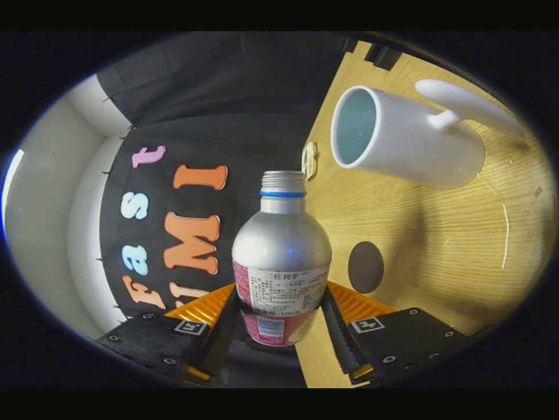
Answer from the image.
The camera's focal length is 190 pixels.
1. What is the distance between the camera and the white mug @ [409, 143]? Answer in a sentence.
The distance from the camera to the white mug @ [409, 143] is 3.3 inches.
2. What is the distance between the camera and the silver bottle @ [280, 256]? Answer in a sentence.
The distance from the camera to the silver bottle @ [280, 256] is 3.8 inches.
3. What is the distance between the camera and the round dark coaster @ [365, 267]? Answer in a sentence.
The distance from the camera to the round dark coaster @ [365, 267] is 9.5 inches.
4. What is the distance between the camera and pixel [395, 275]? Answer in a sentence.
The distance from the camera to pixel [395, 275] is 6.6 inches.
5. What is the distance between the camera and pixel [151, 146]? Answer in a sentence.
The distance from the camera to pixel [151, 146] is 35.5 inches.
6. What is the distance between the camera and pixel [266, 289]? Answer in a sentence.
The distance from the camera to pixel [266, 289] is 3.9 inches.
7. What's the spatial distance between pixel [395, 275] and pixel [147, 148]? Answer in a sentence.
The 3D distance between pixel [395, 275] and pixel [147, 148] comes to 50.7 inches.
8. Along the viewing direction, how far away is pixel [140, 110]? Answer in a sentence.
The depth of pixel [140, 110] is 28.7 inches.
